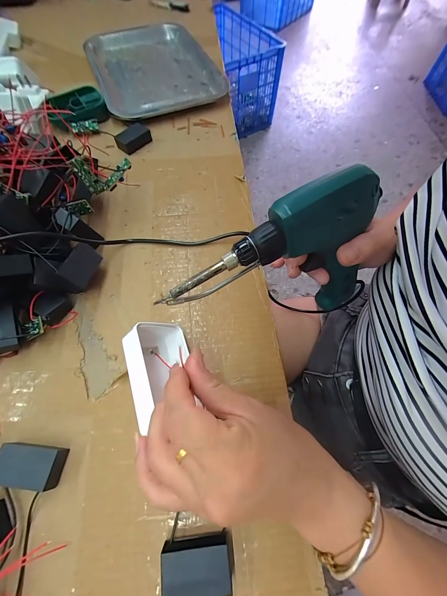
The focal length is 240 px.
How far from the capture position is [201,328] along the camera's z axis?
0.26 m

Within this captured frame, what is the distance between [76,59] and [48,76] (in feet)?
0.28

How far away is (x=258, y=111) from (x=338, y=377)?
6.416ft

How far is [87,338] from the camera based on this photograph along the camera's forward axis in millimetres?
258

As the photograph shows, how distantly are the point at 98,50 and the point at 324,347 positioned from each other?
733mm

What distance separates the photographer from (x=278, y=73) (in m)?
1.56

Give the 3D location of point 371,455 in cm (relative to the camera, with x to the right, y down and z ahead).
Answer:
(18.6, 19.8, 30.8)

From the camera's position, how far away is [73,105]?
404 mm

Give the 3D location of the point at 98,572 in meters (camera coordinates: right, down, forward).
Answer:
(-0.093, 0.203, 0.181)

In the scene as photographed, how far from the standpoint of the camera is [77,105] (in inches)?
15.80

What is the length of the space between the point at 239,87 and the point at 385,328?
1.84 m

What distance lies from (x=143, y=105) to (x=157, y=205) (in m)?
0.24

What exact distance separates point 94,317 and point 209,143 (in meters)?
0.32

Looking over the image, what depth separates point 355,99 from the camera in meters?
2.03

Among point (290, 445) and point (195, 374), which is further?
point (195, 374)

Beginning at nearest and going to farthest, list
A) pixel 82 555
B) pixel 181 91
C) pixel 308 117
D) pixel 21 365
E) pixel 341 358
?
pixel 82 555 → pixel 21 365 → pixel 341 358 → pixel 181 91 → pixel 308 117

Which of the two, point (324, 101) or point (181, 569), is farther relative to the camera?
point (324, 101)

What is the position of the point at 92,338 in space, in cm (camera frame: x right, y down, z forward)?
(-13.8, 4.2, 25.7)

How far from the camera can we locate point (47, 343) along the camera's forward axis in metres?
0.26

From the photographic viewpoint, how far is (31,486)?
0.617ft

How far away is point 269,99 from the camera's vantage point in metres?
1.64

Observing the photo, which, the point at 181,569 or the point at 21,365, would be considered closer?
the point at 181,569

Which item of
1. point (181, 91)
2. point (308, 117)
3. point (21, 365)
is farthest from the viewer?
point (308, 117)
